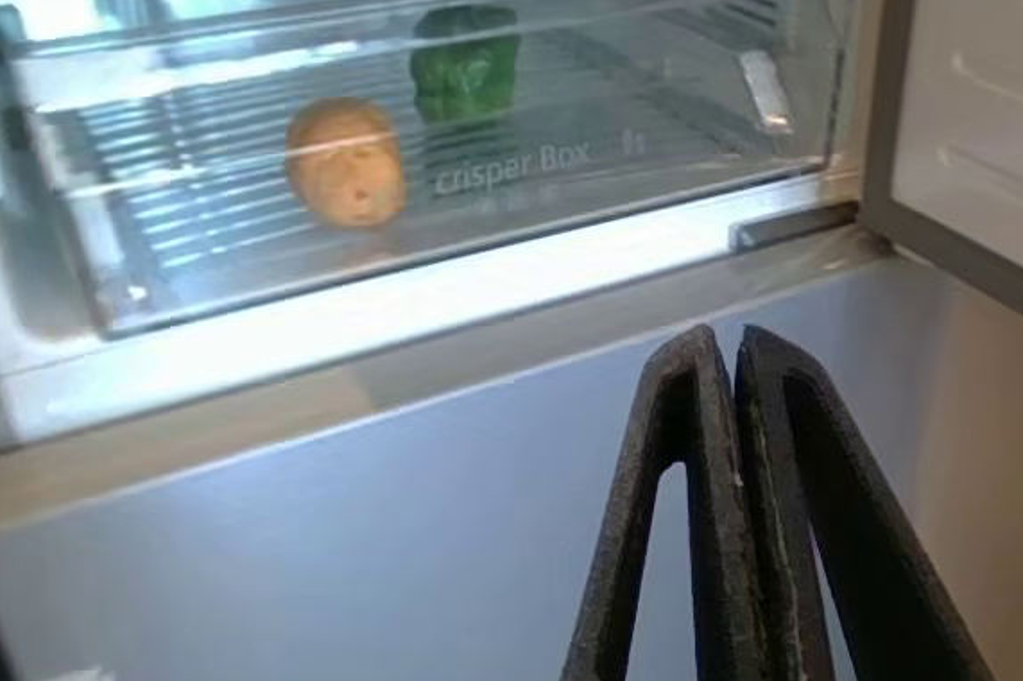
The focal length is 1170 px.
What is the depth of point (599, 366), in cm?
67.5
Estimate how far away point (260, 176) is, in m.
0.61
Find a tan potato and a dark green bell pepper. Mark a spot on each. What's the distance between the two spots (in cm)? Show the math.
Tan potato: pixel (346, 167), depth: about 62.2 cm
Dark green bell pepper: pixel (464, 72), depth: about 63.9 cm
Offset in the image plane: about 8.2 cm
Depth offset = 63.9 - 62.2 = 1.7 cm
Straight-line distance = sqrt(offset in the image plane^2 + depth offset^2) = sqrt(8.2^2 + 1.7^2) = 8.4 cm
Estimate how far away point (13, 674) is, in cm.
58.0
